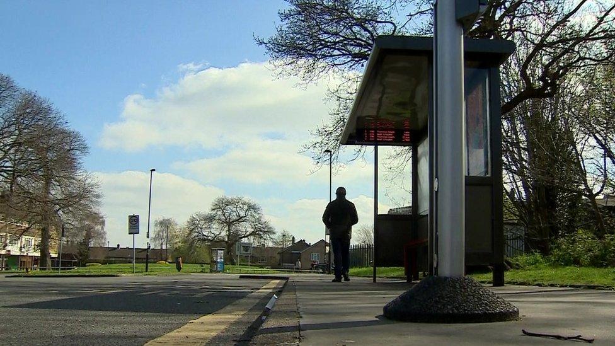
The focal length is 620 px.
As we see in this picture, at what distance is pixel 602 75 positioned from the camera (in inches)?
620

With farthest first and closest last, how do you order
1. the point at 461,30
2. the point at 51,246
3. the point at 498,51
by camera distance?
the point at 51,246 → the point at 498,51 → the point at 461,30

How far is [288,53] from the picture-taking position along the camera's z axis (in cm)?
1677

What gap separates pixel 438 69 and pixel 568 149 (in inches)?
541

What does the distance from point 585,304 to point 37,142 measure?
133 feet

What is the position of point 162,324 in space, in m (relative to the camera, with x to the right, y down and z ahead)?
(-1.18, 1.23, 5.07)

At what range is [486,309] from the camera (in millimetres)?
3898

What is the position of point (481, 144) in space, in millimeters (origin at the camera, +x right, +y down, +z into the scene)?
(2396, -400, 8602)

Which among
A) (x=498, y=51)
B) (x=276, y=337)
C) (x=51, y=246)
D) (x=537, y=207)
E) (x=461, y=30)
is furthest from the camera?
(x=51, y=246)

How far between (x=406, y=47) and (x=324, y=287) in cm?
406

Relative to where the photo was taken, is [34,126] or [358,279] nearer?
[358,279]

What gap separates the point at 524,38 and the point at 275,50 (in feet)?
20.8

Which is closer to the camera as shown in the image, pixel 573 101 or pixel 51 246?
pixel 573 101

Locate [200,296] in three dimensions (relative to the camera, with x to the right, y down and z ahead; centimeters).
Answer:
(-148, 172, 866)

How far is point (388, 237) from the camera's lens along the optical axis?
12203 millimetres

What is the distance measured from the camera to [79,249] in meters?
75.9

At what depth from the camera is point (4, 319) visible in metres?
5.33

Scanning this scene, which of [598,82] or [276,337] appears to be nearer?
[276,337]

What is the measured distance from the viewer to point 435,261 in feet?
14.1

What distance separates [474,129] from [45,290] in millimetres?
7149

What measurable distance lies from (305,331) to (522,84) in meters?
15.3

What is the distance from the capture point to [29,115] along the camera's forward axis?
40.7m

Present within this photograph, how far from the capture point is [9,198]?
131 ft
